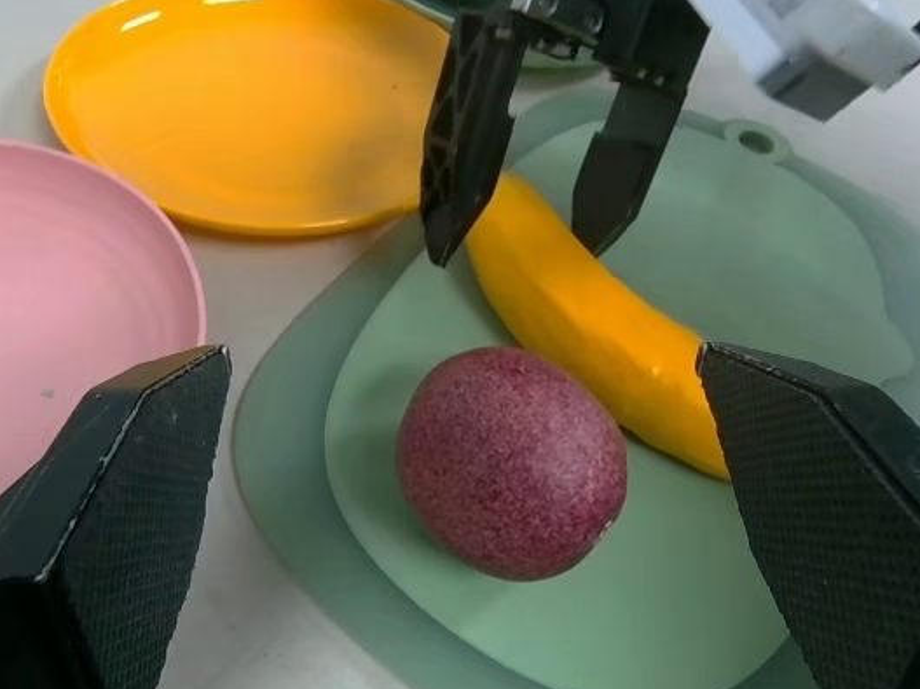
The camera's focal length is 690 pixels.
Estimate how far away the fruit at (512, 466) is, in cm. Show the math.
Physical size ~ 5.6 cm
Edges: (417, 390), (600, 536)
Size in the image = sqrt((600 - 417)**2 + (536 - 390)**2) = 234 px
Depth = focal length * physical size / size in the image = 690 * 5.6 / 234 = 16.5 cm
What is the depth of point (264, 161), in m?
0.29
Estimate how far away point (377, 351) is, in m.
0.23
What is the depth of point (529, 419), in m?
0.16
